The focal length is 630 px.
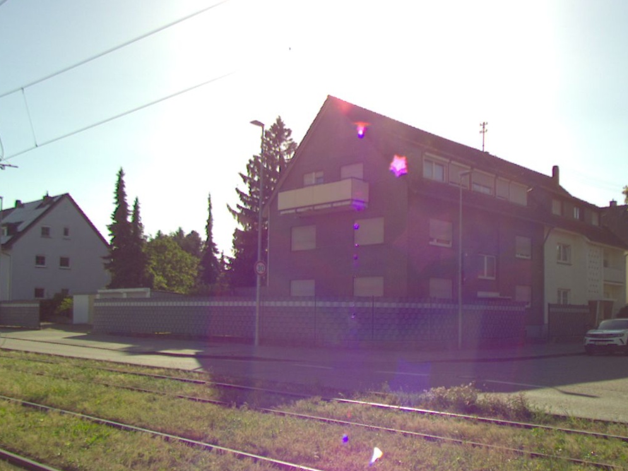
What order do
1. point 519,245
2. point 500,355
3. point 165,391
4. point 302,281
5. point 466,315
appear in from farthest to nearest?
point 519,245, point 302,281, point 466,315, point 500,355, point 165,391

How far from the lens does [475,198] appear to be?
32.3 metres

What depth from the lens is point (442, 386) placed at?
1298 centimetres

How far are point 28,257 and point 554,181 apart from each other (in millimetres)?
45298

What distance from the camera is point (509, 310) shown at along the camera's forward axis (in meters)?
28.4

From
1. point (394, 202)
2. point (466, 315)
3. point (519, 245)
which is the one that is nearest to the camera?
point (466, 315)

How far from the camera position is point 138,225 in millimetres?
55941

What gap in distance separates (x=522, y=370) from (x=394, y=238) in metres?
11.2

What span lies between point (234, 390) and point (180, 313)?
17997 millimetres

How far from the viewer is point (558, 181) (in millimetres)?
46592

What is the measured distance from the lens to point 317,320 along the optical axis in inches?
936

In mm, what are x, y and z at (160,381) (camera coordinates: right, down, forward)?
(-3121, 2907, 12890)

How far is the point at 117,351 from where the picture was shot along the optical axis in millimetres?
25303

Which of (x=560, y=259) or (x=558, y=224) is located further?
(x=560, y=259)

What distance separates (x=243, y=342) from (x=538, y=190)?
2274 centimetres

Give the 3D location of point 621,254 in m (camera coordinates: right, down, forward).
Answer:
(22.05, 1.32, 44.06)

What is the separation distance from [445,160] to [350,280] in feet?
24.2

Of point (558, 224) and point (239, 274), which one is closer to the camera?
point (558, 224)

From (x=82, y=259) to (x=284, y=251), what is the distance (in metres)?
34.2

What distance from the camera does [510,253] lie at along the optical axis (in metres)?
34.1

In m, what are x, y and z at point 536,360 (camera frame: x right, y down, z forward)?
(8.43, 4.61, 23.20)

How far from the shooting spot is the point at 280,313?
81.0 feet
